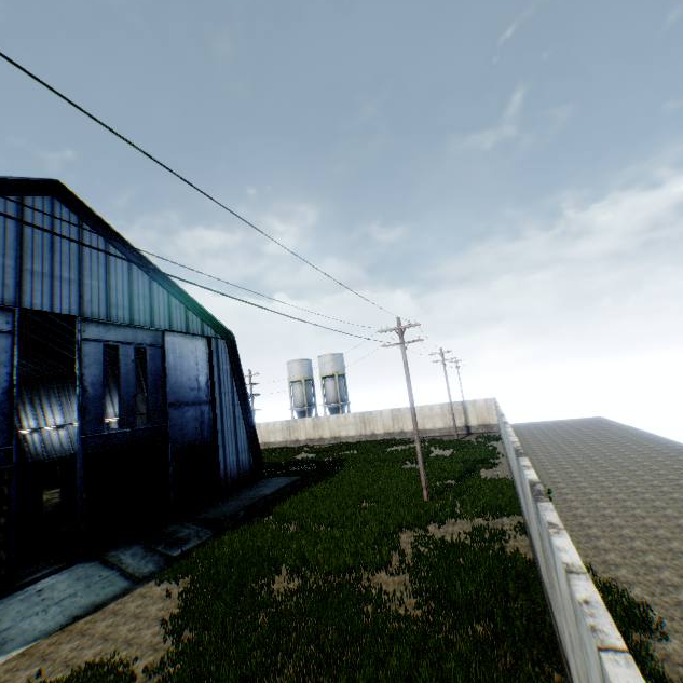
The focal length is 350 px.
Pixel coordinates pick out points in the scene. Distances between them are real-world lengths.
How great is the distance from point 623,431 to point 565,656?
31891 millimetres

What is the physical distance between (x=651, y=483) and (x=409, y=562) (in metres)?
13.9

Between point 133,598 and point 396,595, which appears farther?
point 133,598

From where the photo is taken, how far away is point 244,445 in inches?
997

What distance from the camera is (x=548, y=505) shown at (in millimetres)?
5844

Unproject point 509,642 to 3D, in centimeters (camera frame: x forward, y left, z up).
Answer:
(738, -360, -646)

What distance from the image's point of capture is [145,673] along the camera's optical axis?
8472mm

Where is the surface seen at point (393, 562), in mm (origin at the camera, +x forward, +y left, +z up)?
(12351, -1856, -7945)

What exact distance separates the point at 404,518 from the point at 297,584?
5818 millimetres

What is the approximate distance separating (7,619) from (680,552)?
69.4ft

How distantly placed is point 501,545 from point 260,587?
8321 millimetres

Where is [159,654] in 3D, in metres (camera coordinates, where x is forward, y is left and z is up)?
(9.10, 4.80, -8.27)

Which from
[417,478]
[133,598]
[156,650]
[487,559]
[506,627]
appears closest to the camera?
[506,627]

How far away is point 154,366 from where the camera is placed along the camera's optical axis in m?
19.4

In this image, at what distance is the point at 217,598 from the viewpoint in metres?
10.9

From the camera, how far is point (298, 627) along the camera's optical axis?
351 inches

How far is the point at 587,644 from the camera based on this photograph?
3.26 m

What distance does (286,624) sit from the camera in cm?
918

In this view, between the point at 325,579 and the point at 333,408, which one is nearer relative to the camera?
the point at 325,579

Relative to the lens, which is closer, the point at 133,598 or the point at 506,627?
the point at 506,627

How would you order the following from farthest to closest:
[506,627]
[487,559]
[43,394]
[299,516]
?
[43,394] → [299,516] → [487,559] → [506,627]

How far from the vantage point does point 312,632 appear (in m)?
8.75

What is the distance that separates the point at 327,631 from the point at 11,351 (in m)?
15.2
